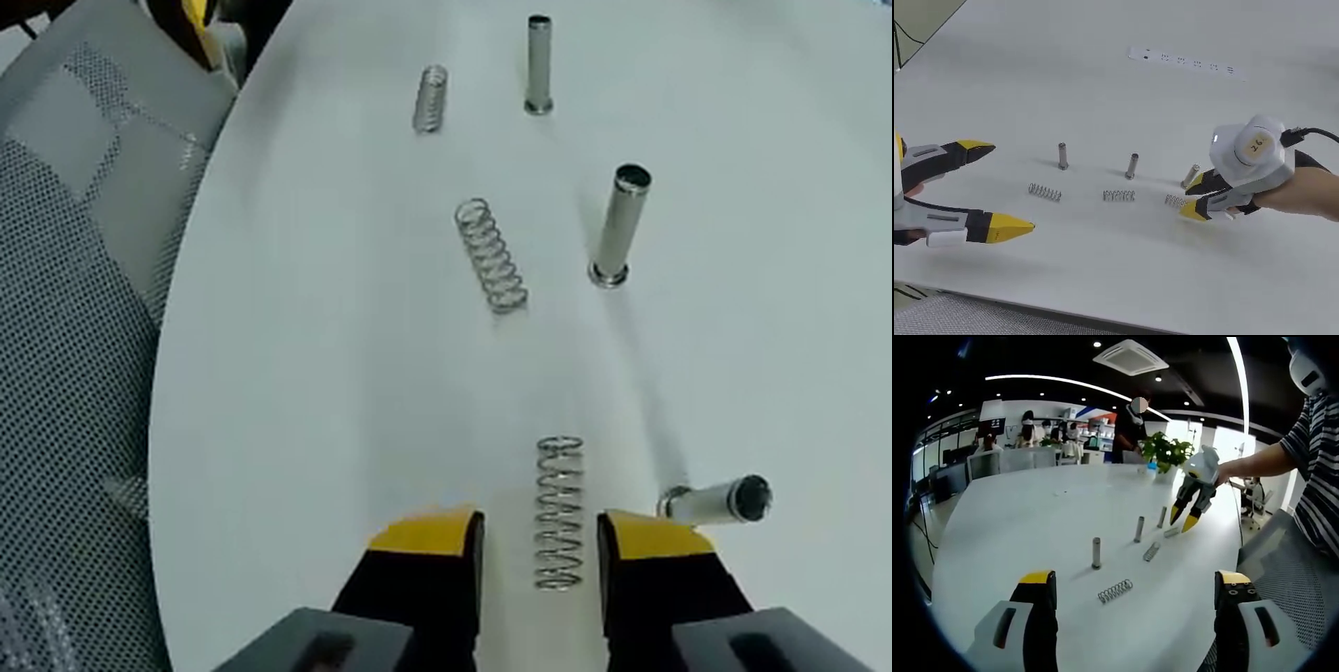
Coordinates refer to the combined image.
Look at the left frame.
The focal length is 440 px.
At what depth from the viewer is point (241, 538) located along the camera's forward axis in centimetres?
14.8

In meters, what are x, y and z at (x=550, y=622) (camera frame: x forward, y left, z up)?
(0.120, -0.030, -0.094)

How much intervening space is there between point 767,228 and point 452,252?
0.525ft

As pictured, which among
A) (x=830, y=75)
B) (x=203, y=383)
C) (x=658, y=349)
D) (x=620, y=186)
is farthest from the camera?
(x=830, y=75)

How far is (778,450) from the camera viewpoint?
0.130 m

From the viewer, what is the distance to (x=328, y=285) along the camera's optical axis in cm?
19.5

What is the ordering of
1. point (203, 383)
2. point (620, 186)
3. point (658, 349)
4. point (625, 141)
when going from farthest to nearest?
point (625, 141) > point (203, 383) > point (658, 349) > point (620, 186)

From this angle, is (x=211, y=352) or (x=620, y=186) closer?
(x=620, y=186)

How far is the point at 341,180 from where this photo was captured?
22.7cm

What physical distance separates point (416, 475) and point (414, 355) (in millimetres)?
47

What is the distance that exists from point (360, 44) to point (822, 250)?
36.7 cm

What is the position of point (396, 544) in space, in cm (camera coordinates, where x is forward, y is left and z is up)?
(9.2, 1.3, -4.7)

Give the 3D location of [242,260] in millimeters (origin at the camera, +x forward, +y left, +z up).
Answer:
(212, 107, 38)

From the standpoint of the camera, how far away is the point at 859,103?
0.231 meters

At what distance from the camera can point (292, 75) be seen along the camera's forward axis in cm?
30.2

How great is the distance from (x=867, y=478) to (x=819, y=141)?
0.783 feet

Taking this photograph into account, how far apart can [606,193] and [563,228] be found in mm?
34

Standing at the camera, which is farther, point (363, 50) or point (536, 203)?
point (363, 50)

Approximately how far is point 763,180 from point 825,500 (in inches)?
6.98

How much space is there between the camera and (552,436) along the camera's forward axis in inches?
5.90

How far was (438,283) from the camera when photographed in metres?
0.186

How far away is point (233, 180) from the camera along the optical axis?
24.7 centimetres
